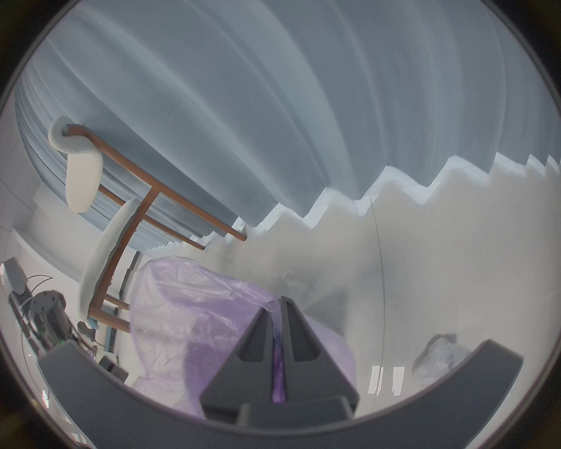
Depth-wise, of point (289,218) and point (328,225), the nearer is point (328,225).
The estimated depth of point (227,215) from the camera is 636 mm.
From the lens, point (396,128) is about 238 mm away.
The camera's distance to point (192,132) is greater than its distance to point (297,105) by 84 mm.
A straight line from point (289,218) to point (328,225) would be 147 mm long.
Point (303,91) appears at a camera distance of 193 mm.
